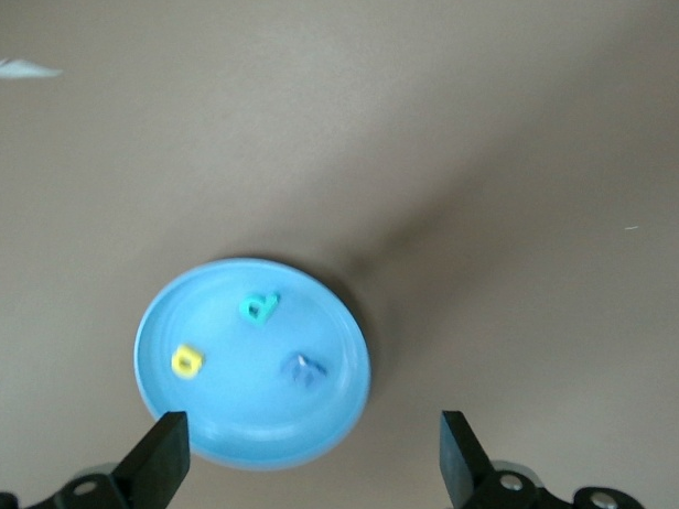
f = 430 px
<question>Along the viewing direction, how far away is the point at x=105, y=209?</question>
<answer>Roughly 0.353 m from the viewpoint.</answer>
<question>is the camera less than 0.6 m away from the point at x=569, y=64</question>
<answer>yes</answer>
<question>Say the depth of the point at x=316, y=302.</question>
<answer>It's roughly 0.363 m from the lens.</answer>
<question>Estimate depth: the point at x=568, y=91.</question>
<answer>Looks like 0.330 m.</answer>
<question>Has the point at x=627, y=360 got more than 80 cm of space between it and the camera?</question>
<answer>no</answer>
